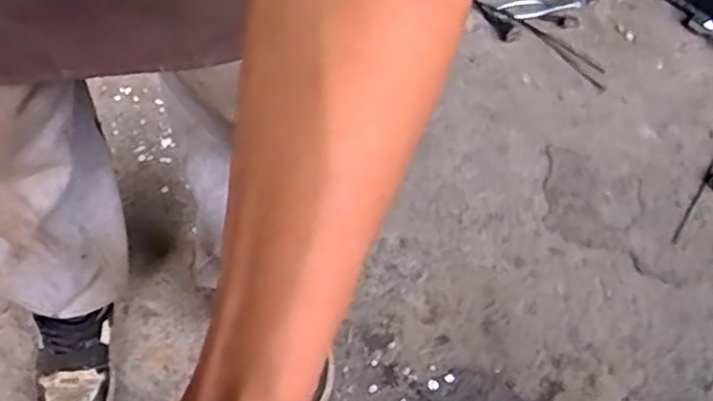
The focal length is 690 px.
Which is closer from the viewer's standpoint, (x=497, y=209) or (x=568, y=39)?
(x=497, y=209)

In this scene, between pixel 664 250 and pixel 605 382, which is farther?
pixel 664 250

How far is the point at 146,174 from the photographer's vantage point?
1.125 m

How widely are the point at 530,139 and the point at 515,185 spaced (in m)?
0.121

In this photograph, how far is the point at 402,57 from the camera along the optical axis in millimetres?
225

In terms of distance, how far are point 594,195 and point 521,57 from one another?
1.158 ft

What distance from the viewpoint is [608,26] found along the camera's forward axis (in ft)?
4.710

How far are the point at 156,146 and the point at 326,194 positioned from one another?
100.7 centimetres

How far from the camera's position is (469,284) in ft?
3.434

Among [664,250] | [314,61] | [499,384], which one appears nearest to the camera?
[314,61]

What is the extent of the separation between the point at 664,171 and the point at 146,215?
86.3cm

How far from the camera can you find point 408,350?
994 millimetres

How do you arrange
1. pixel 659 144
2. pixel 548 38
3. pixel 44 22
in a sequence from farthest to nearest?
pixel 548 38
pixel 659 144
pixel 44 22

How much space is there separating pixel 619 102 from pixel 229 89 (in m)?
0.903

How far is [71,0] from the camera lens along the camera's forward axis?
0.489m

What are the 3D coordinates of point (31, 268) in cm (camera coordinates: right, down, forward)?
(-37.0, 7.7, 75.1)

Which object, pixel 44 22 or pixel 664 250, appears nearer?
pixel 44 22

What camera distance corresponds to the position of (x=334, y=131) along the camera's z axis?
0.217 m

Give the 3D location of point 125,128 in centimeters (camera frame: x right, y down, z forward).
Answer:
(-40.5, -12.5, 117.4)

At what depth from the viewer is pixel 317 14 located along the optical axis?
0.723 feet

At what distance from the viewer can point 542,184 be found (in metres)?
1.160

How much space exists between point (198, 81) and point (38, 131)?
16.2 centimetres

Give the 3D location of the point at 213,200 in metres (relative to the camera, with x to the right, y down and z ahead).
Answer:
(-0.151, 0.000, 0.709)
